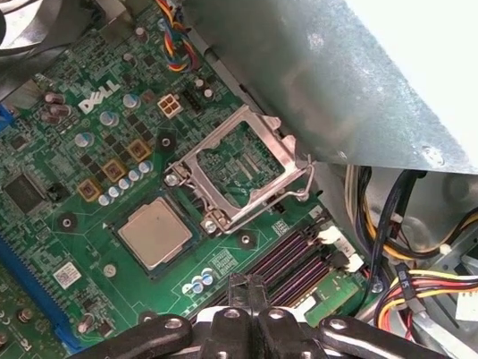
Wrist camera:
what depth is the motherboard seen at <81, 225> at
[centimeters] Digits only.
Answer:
21.0
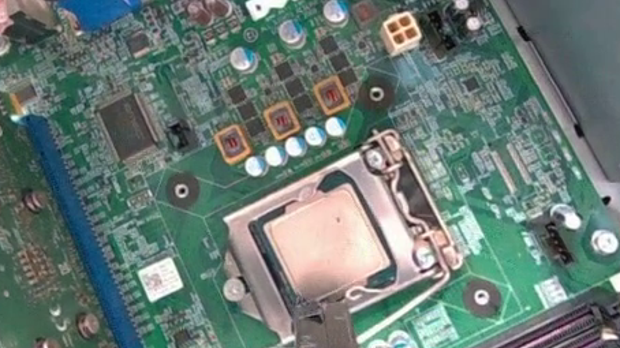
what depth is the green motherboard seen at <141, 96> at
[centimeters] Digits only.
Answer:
19.4
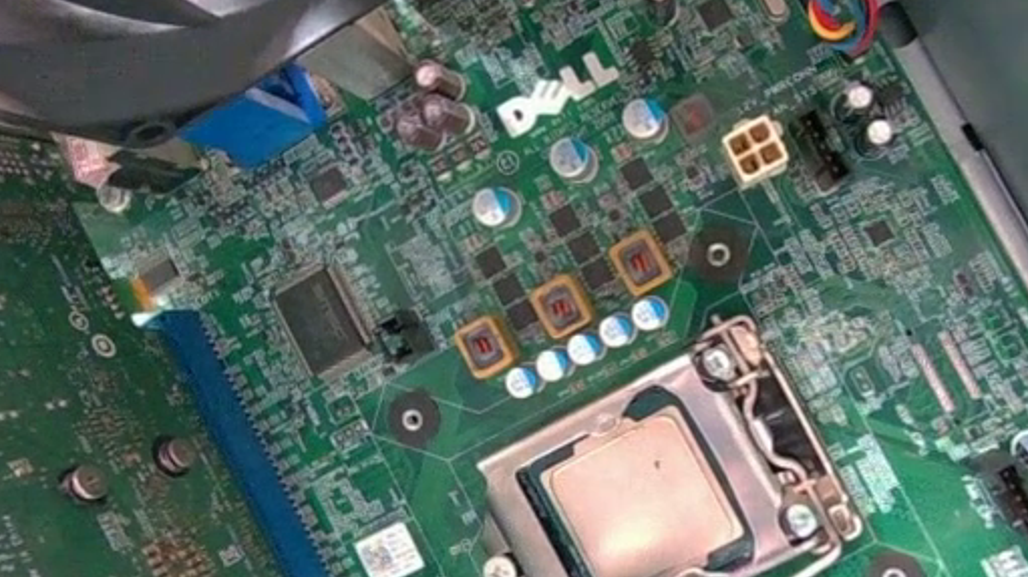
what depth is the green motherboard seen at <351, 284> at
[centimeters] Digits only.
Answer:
17.7
